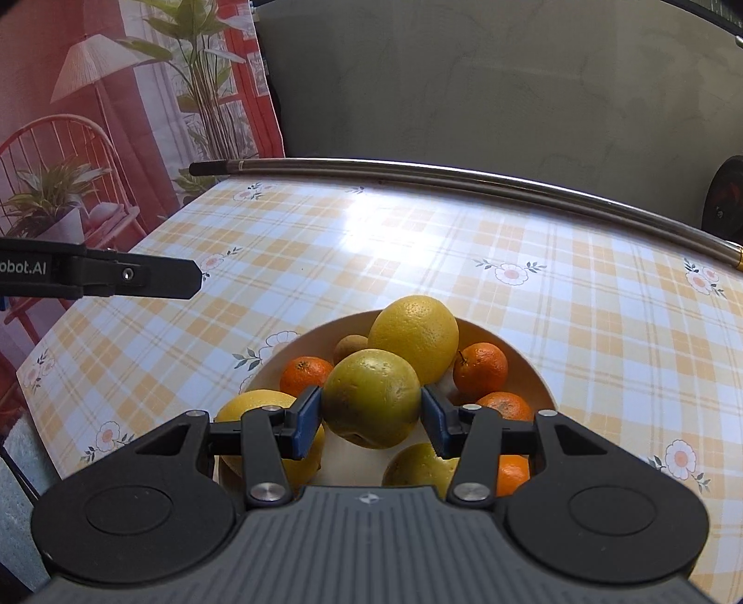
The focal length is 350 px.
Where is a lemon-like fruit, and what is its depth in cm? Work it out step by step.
Position in the image: (416, 328)
Opposite edges: (383, 309), (452, 358)
Span in pixels = √((452 - 383)² + (358 - 309)²) = 85 px
Physical span ≈ 5.1 cm
Depth = focal length × physical span / span in pixels = 350 × 5.1 / 85 = 21.0 cm
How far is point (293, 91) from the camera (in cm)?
142.9
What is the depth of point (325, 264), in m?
0.34
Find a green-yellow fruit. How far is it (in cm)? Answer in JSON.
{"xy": [416, 466], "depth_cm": 14.5}
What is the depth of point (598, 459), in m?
0.06
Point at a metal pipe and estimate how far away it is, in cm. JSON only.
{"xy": [506, 187], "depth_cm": 38.4}
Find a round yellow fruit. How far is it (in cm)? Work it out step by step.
Position in the image: (372, 390)
Opposite edges: (328, 376), (417, 420)
Span in pixels = √((417 - 328)² + (420 - 376)²) = 99 px
Physical span ≈ 3.6 cm
Depth = focal length × physical span / span in pixels = 350 × 3.6 / 99 = 12.7 cm
